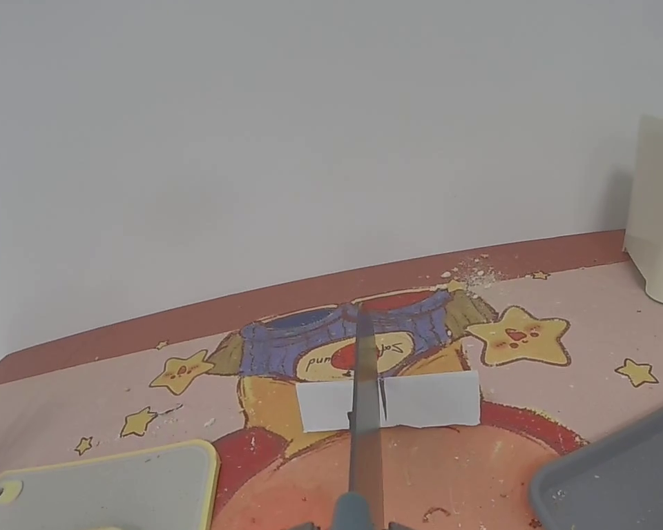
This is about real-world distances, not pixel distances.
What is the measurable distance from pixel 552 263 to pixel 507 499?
293mm

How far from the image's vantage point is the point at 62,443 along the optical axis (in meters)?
0.262

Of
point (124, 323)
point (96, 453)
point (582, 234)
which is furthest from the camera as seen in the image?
point (124, 323)

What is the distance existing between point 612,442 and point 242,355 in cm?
30.1

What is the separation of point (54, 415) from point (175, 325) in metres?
0.178

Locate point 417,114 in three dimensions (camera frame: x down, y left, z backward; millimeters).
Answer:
(-166, -90, -381)

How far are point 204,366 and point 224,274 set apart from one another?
0.157 m

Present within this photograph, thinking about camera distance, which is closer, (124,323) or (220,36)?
(220,36)

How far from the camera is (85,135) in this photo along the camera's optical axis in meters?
0.395

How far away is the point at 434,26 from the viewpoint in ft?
1.129

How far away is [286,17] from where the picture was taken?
0.348 m

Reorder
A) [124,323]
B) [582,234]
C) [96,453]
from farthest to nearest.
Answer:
[124,323]
[582,234]
[96,453]

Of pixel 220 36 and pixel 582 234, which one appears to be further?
pixel 582 234

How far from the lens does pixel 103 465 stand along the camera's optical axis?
224 millimetres

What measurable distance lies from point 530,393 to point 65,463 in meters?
0.373

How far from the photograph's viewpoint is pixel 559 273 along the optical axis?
33.8cm

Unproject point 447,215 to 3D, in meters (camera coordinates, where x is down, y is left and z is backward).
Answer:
(-0.062, -0.136, -0.421)

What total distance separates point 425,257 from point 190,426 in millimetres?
326

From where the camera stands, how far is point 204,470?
7.95 inches

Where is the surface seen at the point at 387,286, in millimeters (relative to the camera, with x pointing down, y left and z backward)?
(23, -60, -390)

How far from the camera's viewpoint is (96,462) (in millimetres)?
229

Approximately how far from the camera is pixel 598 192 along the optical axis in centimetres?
39.4

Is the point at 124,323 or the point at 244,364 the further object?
the point at 124,323
